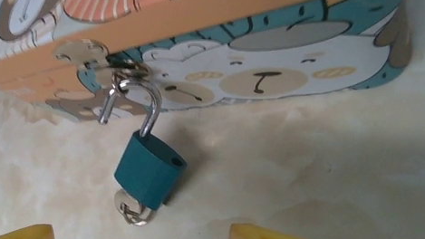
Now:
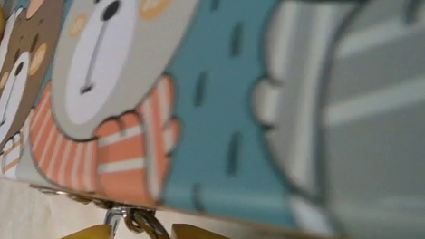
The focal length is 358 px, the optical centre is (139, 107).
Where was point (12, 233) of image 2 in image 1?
out of view
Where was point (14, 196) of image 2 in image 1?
out of view
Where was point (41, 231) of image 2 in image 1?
out of view
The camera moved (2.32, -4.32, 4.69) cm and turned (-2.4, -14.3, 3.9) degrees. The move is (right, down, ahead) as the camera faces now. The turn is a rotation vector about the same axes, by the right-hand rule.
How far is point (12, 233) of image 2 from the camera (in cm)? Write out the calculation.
Same point in image 1: out of view, so can't triangulate
Depth by eye ≈ 27.1 cm
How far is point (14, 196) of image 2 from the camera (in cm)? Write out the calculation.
Same point in image 1: out of view, so can't triangulate
Depth by eye ≈ 29.0 cm
